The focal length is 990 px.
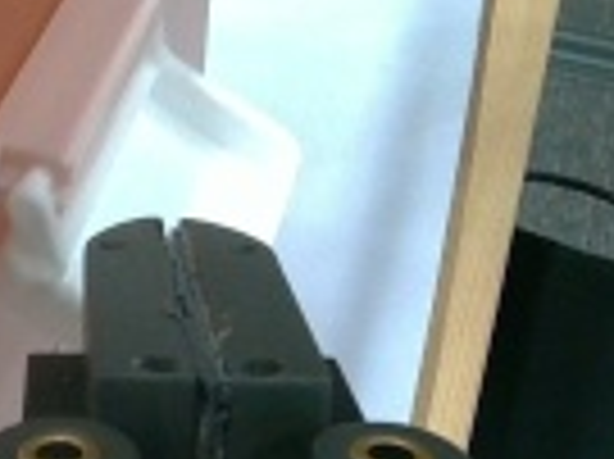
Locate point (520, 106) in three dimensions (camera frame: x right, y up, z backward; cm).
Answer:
(6.5, 3.8, -33.7)

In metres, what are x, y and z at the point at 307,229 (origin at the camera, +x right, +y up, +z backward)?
(-0.001, 0.000, -0.280)

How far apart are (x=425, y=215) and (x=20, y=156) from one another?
193 millimetres

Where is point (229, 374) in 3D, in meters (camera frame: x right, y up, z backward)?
(-0.007, -0.012, -0.084)

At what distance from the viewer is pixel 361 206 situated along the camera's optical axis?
289 millimetres

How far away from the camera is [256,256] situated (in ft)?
0.377

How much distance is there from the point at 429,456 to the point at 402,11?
28.9 centimetres

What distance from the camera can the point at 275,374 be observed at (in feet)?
0.274

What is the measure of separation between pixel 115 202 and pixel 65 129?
14mm

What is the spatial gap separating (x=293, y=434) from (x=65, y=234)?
0.107 ft

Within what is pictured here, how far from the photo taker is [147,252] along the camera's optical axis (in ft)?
0.367

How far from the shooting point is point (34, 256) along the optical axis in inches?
3.92

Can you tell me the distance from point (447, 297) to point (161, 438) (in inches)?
7.85

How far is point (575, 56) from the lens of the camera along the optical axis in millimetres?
1343

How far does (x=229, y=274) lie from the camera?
10.6cm

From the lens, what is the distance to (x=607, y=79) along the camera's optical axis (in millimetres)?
1317

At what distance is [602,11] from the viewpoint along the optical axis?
4.610 feet
